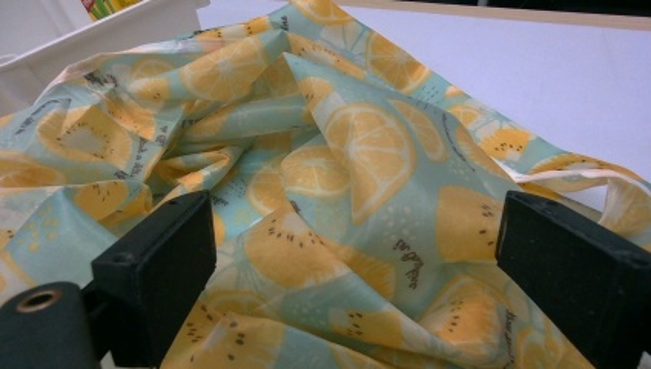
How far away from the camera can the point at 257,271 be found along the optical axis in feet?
0.370

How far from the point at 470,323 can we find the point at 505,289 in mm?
23

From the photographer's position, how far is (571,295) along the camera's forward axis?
6.9 cm

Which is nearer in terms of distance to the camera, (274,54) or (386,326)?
(386,326)

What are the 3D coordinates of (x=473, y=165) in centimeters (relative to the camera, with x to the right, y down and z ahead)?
(5.9, -0.7, 13.2)

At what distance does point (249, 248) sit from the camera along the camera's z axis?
0.118 m

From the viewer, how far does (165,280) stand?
2.69 inches

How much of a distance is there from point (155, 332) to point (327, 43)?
0.569 feet

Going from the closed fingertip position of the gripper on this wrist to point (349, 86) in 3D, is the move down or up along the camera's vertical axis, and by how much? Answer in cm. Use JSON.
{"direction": "up", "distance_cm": 4.8}

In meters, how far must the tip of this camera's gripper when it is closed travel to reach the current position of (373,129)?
0.027

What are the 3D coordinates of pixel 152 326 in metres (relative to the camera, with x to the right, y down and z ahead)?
(-0.033, 0.027, 0.064)

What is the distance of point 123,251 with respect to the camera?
6.4 cm

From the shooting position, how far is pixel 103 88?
192mm

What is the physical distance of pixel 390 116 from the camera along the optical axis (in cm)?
12.5

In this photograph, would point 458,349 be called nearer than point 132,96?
Yes

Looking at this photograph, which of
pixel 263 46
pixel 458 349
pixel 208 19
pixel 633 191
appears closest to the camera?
pixel 458 349

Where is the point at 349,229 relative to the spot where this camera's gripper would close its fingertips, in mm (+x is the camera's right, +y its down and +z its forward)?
(-1, 9, 0)

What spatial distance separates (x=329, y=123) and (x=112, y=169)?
4.94 inches

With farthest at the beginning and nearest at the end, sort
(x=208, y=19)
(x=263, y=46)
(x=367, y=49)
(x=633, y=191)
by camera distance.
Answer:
(x=208, y=19)
(x=367, y=49)
(x=263, y=46)
(x=633, y=191)

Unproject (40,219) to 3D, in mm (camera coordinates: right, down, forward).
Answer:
(-78, 10, 91)

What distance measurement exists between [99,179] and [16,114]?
5.3cm

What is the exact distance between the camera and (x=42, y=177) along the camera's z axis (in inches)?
6.36

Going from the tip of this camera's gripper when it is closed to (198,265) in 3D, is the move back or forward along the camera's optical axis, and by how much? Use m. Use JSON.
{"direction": "back", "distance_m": 0.029}

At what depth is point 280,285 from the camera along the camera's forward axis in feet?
0.351

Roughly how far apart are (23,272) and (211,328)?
2.01 inches

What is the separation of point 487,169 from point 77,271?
0.456 ft
